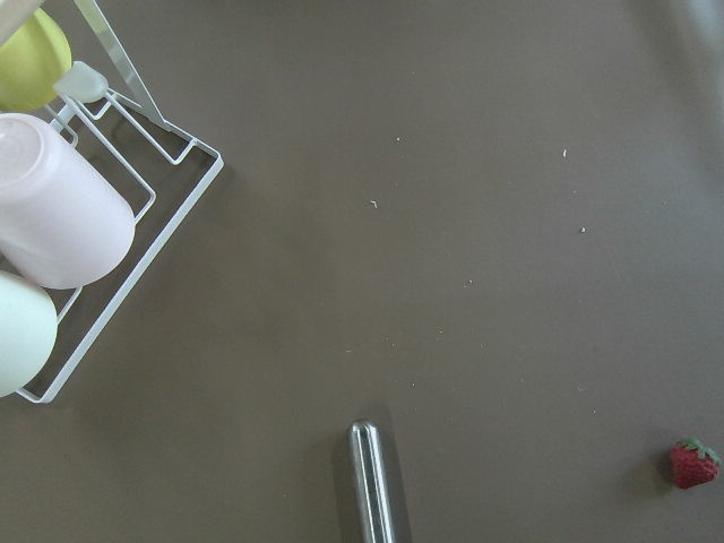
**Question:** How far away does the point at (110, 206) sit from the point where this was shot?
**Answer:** Looks like 0.308 m.

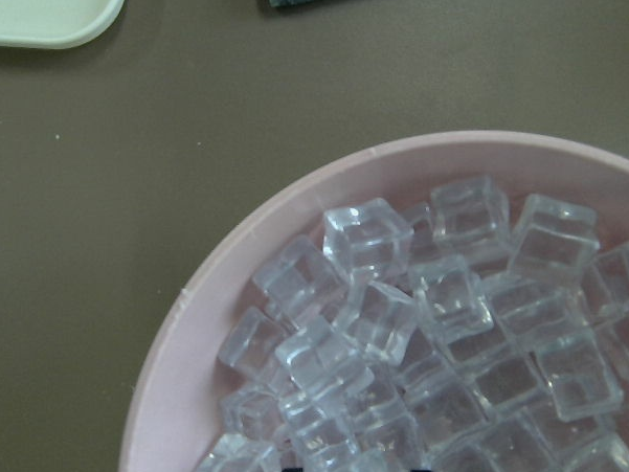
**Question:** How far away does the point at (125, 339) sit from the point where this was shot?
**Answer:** Looks like 0.235 m.

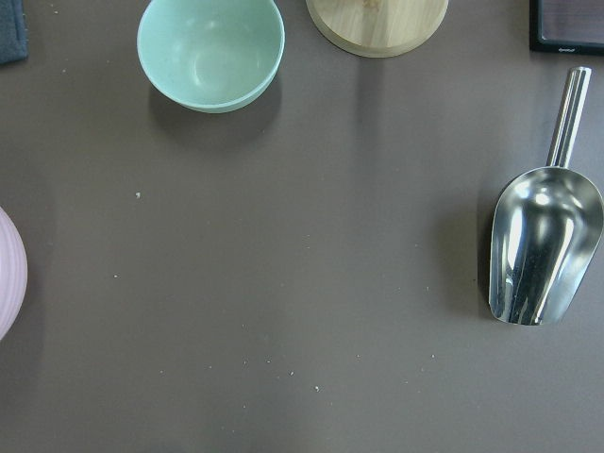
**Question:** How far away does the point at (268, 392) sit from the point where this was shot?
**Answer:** Looks like 0.410 m.

